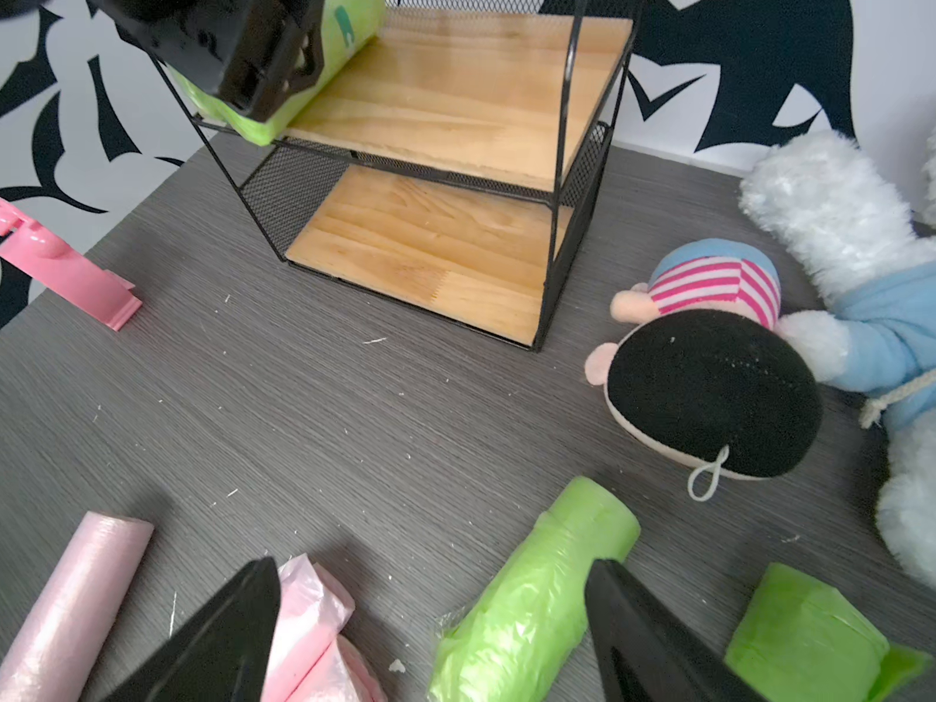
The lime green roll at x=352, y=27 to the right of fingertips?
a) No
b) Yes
a
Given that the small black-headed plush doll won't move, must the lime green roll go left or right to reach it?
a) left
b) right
b
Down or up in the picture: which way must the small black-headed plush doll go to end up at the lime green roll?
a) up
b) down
a
